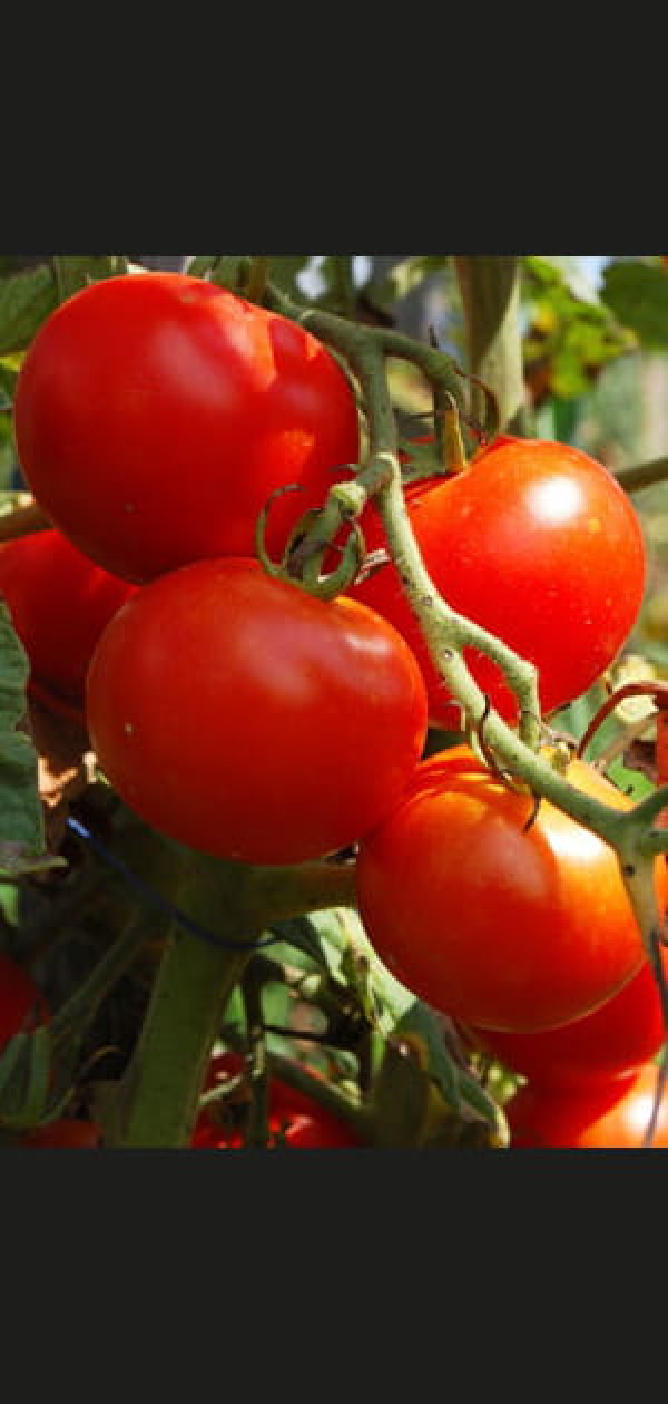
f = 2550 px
Q: The red tomato at x=174, y=420 width (cm)? A rough figure will do.
A: 7 centimeters
Q: What distance separates the tomato stalk at x=205, y=988 from the camera (cm)? A rough figure will do.
A: 59 centimeters
Q: What's the range from the camera to the red tomato at x=174, y=420 (cm)? A rough figure will do.
A: 49 centimeters
